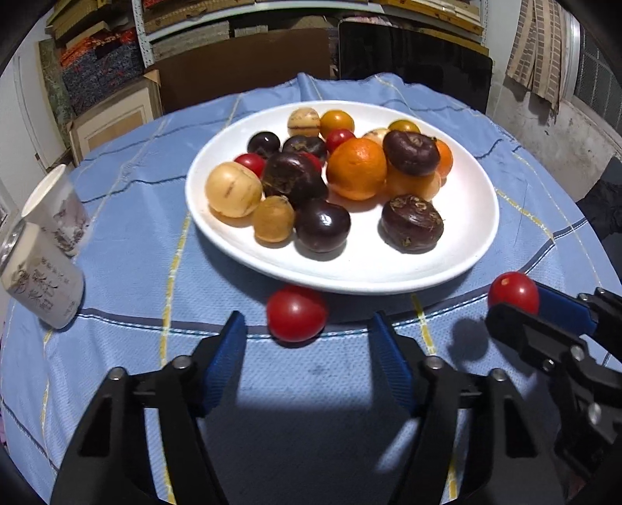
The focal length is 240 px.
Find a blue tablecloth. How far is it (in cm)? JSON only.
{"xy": [128, 217], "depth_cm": 19.2}
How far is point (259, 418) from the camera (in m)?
0.099
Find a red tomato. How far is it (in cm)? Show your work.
Position in the image: (296, 314)
Edges: (266, 314), (328, 314)
Span in pixels = 328 - 266 = 62 px
True span ≈ 3.0 cm
Depth = focal length × true span / span in pixels = 240 × 3.0 / 62 = 11.6 cm
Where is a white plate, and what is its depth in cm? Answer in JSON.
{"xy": [459, 217], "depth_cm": 16.1}
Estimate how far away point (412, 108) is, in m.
0.336
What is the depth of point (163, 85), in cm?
76.1
